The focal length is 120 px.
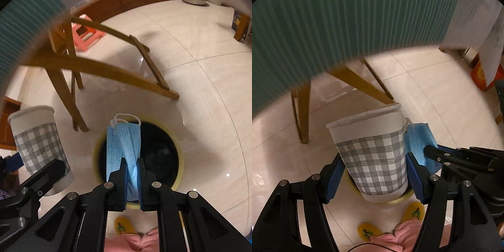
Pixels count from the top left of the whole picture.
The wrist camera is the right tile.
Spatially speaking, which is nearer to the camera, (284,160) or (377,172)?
(377,172)

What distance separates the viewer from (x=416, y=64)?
79.3 cm

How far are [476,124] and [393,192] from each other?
0.943m

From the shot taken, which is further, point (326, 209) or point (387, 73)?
point (387, 73)

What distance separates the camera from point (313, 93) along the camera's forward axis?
0.683 m

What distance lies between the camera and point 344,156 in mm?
104

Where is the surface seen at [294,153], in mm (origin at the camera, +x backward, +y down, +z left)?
(-572, 169, 495)

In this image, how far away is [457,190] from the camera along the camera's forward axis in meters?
0.064

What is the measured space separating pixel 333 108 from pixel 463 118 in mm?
869

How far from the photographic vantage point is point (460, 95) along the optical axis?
29.31 inches

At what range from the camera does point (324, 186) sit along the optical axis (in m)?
0.072

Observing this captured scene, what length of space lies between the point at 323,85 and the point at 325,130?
0.312 metres

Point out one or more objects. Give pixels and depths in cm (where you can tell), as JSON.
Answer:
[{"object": "trash bin", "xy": [398, 198]}, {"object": "grey-checked paper cup", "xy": [371, 153], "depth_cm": 10.0}]

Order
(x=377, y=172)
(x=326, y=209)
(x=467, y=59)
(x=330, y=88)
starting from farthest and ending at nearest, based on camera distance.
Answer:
(x=467, y=59)
(x=330, y=88)
(x=326, y=209)
(x=377, y=172)

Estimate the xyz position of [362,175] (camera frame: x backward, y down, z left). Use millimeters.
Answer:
(-105, 46, 14)

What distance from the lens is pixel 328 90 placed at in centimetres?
69.3

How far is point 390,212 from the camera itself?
21.07 inches

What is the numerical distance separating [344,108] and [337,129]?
59.5cm
